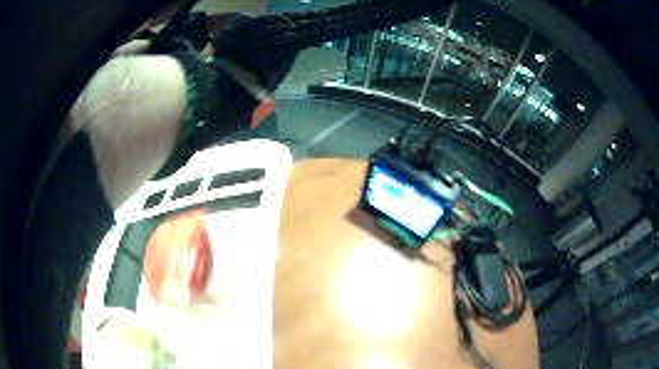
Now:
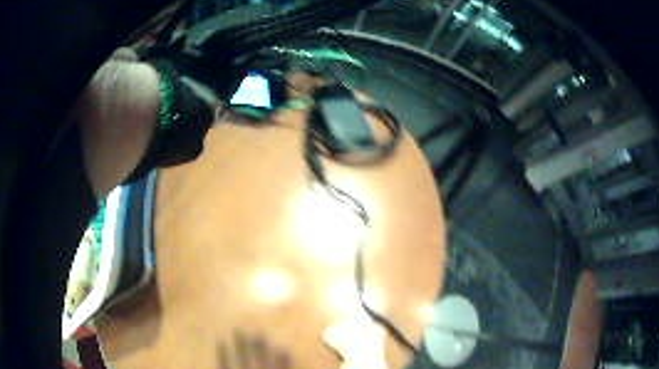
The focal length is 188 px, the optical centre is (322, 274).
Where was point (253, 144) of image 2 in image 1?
[404, 285]
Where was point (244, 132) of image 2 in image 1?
[390, 261]
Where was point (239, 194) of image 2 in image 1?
[393, 352]
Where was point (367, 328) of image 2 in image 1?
out of view
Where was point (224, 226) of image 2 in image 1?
out of view
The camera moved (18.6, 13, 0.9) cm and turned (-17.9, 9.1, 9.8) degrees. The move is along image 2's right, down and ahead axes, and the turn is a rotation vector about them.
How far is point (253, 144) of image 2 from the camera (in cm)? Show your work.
In image 1: (404, 285)
Lens distortion: too large to triangulate
Depth ≈ 25.9 cm
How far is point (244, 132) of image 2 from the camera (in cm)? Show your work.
In image 1: (390, 261)
Lens distortion: too large to triangulate
Depth ≈ 26.2 cm
